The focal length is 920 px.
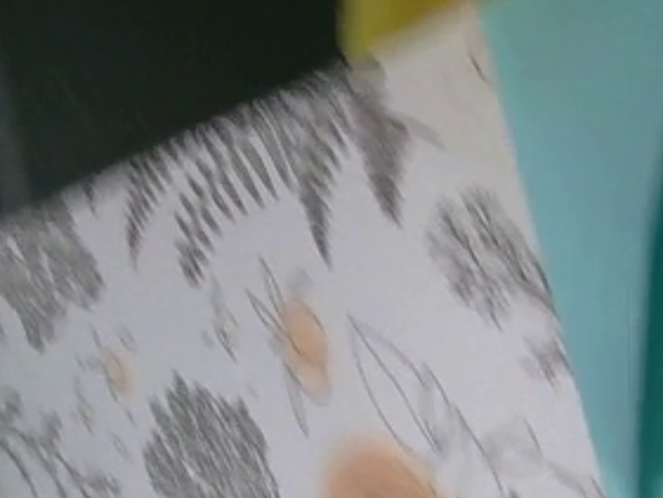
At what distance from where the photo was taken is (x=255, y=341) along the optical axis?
0.178m

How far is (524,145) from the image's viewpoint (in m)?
0.118

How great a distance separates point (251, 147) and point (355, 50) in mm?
85

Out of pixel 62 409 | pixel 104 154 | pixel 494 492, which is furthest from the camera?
pixel 62 409

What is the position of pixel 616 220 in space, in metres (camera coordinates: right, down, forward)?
(0.035, -0.003, 0.109)

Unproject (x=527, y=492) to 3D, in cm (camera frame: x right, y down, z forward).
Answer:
(2.9, 3.6, 13.2)

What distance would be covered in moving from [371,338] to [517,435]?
3.1 cm

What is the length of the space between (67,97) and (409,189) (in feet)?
0.218

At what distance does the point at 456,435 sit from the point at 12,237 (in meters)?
0.158

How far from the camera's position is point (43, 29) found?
77 mm

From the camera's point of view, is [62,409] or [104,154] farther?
[62,409]

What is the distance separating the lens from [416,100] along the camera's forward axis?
0.430ft

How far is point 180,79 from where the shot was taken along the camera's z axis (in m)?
0.080

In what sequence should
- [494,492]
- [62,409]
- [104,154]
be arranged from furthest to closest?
1. [62,409]
2. [494,492]
3. [104,154]

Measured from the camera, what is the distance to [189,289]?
192 millimetres

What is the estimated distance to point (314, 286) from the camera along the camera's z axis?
160 millimetres

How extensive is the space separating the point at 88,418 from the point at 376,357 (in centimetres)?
12.5

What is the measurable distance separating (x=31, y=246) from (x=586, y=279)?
0.173m

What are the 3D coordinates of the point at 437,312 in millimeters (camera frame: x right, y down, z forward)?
(16, 10, 138)

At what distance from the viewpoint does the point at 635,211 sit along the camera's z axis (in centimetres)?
10.7

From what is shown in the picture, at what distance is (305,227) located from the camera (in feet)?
0.517

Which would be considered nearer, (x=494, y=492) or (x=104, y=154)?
(x=104, y=154)

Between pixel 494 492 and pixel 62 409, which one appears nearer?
pixel 494 492
